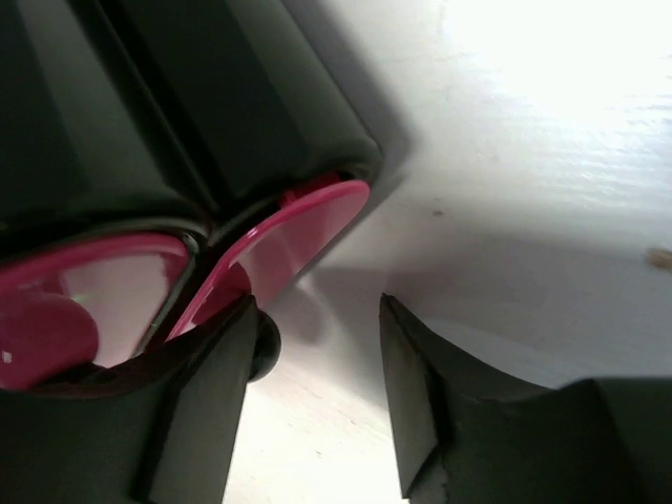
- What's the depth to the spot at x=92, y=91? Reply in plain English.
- The estimated depth of the spot at x=92, y=91 from the camera is 6.8 centimetres.
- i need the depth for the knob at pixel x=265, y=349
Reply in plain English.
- The knob at pixel x=265, y=349 sits 15.4 centimetres from the camera.
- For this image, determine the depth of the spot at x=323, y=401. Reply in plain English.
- The spot at x=323, y=401 has a depth from the camera of 19.9 centimetres.
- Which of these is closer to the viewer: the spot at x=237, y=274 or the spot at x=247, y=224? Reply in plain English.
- Comparing the spot at x=237, y=274 with the spot at x=247, y=224, the nearer to the camera is the spot at x=247, y=224.
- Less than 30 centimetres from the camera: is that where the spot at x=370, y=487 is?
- Yes.
